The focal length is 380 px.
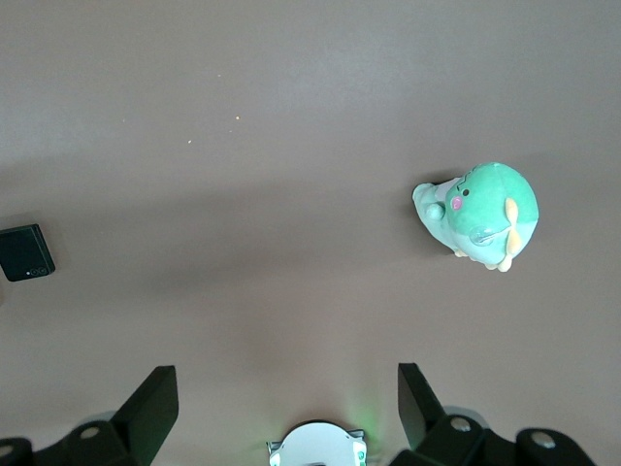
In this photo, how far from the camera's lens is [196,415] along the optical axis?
2.289ft

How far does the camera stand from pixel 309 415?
0.706 m

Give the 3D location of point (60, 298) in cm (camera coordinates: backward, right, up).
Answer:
(-62.3, -42.2, -10.7)

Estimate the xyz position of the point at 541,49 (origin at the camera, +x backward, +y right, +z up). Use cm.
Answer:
(-54.2, 33.4, 26.9)

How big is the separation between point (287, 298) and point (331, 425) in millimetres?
274

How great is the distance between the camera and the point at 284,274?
0.625 meters

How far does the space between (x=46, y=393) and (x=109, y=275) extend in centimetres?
27.0

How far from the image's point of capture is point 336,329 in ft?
2.157

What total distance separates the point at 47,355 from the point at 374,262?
59.1 cm

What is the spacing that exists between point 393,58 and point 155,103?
1.151ft

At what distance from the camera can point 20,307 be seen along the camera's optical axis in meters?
0.625

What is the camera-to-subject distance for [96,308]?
630mm

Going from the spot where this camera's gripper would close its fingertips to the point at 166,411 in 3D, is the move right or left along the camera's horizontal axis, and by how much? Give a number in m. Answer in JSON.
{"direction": "left", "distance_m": 0.044}

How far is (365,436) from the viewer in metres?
0.726

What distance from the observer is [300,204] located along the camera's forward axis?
593 millimetres

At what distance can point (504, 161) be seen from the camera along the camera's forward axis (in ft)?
1.921

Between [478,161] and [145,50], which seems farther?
[478,161]

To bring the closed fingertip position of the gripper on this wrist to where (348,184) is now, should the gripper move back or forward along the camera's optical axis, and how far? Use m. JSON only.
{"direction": "forward", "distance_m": 0.424}

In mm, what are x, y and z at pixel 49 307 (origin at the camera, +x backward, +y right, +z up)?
(-626, -444, -123)

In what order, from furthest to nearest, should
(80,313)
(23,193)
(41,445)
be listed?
(41,445) → (80,313) → (23,193)

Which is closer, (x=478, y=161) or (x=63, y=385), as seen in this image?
(x=478, y=161)

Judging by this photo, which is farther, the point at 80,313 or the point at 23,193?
the point at 80,313

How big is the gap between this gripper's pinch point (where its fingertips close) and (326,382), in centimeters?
56.6

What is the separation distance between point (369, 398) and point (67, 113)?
0.690 metres

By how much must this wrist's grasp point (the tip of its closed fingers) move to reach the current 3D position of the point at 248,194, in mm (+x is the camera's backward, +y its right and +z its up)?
(-422, -89, 122)

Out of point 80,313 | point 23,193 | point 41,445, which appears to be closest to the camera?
point 23,193

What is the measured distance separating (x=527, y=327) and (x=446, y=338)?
5.81 inches
